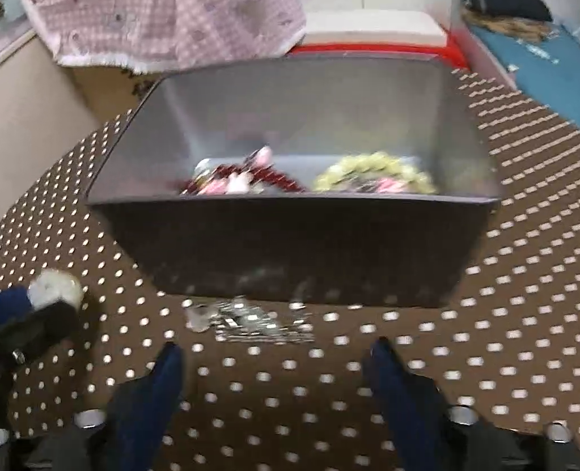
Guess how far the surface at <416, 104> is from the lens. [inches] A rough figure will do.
6 inches

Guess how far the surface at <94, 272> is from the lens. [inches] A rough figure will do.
7 inches

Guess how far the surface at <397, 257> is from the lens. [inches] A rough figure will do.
5 inches

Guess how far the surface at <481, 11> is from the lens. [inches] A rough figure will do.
36 inches

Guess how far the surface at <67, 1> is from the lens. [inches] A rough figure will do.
23 inches

